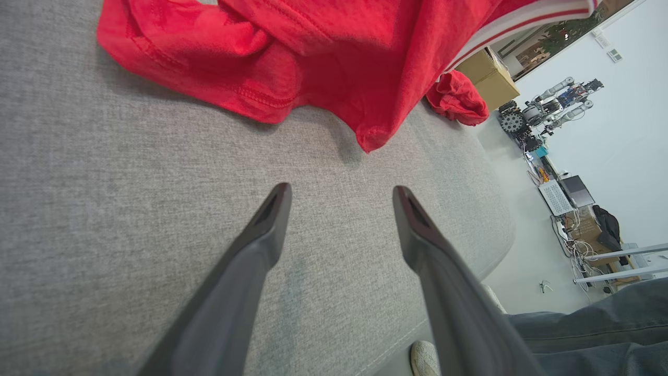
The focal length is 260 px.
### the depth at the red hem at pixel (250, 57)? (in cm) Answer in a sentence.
The camera is separated from the red hem at pixel (250, 57) by 13.7 cm.

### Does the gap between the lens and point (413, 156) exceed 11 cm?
yes

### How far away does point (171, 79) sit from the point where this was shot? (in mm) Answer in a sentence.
In this image, the depth of point (171, 79) is roughly 127 mm.

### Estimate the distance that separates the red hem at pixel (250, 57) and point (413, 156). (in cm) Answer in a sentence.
The distance from the red hem at pixel (250, 57) to point (413, 156) is 19.3 cm.

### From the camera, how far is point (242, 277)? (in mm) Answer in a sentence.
The z-distance from the camera to point (242, 277) is 70 mm.

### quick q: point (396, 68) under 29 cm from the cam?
yes

